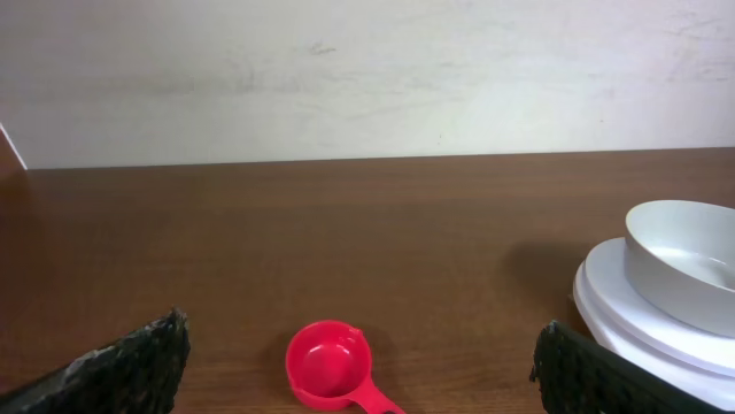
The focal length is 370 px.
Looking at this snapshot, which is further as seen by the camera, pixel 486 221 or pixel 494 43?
pixel 494 43

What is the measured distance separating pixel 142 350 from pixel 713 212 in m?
0.405

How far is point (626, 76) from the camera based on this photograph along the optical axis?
22.70 inches

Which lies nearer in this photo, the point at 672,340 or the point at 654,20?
the point at 672,340

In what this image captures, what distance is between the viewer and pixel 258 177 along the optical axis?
1.879 ft

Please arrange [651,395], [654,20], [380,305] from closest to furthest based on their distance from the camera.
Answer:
[651,395]
[380,305]
[654,20]

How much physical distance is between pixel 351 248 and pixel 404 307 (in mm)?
102

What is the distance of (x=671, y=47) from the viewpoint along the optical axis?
558 mm

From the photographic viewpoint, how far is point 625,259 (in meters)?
0.298

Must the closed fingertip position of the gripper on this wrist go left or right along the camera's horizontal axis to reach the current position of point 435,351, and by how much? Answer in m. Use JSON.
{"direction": "right", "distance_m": 0.055}

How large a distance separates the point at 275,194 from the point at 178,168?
8.12 inches

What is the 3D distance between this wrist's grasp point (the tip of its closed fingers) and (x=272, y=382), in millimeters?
214

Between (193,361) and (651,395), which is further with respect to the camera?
(193,361)

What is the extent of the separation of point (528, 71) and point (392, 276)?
407 mm

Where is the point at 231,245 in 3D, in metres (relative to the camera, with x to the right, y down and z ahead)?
(-0.155, 0.042, 0.423)

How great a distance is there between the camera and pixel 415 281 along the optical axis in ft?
1.199

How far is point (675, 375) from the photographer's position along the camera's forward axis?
0.800 feet

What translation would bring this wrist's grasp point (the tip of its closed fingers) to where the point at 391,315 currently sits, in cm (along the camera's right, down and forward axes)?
(2.1, 6.1, 23.3)

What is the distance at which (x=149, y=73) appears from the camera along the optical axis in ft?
1.810

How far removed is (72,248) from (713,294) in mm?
588

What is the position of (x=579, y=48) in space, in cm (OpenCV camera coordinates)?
(31.8, -23.9, 55.5)

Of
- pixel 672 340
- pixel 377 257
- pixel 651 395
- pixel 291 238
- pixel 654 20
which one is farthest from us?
pixel 654 20

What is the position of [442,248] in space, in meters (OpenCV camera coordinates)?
(0.082, 0.045, 0.408)

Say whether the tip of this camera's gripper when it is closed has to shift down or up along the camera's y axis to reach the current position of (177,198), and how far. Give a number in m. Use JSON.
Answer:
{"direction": "up", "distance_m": 0.047}

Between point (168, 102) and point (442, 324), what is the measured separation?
52.3cm

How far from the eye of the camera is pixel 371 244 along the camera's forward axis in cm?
41.8

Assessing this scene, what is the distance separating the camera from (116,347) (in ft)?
0.237
